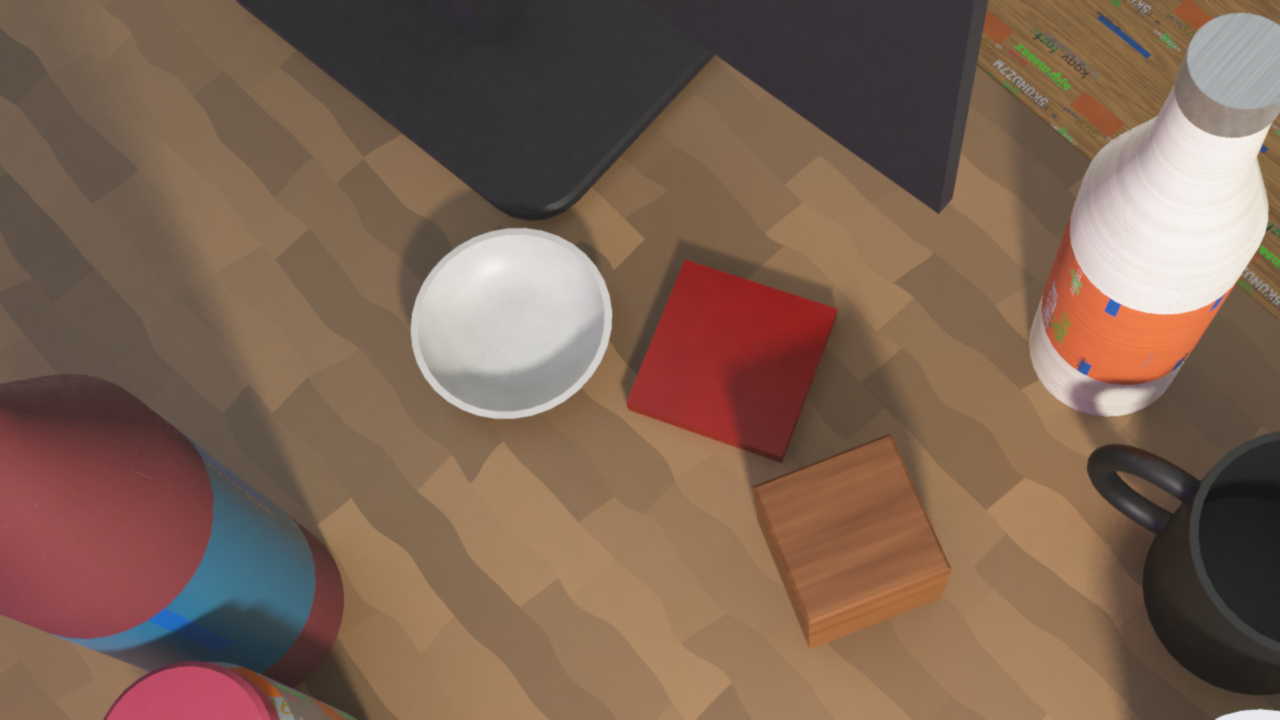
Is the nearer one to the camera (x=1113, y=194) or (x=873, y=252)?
(x=1113, y=194)

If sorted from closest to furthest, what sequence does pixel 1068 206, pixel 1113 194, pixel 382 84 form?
pixel 1113 194 < pixel 1068 206 < pixel 382 84

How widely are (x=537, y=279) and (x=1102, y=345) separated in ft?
0.785

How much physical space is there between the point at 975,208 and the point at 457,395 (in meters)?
0.233

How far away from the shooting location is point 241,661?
1.914ft

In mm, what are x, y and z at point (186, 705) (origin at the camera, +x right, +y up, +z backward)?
(-143, -109, -504)

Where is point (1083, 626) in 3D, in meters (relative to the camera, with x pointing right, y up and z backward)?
(0.172, -0.103, -0.619)

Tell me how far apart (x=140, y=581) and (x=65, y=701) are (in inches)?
8.09

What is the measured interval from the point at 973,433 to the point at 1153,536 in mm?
80

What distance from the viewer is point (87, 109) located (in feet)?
2.445

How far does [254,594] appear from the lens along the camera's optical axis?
55.6cm

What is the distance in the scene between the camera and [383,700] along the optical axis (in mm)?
639

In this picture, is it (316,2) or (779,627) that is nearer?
(779,627)

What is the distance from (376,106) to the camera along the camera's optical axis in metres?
0.719

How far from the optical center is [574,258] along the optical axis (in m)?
0.674

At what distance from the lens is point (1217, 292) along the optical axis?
0.529 meters

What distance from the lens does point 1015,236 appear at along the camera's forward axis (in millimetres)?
676
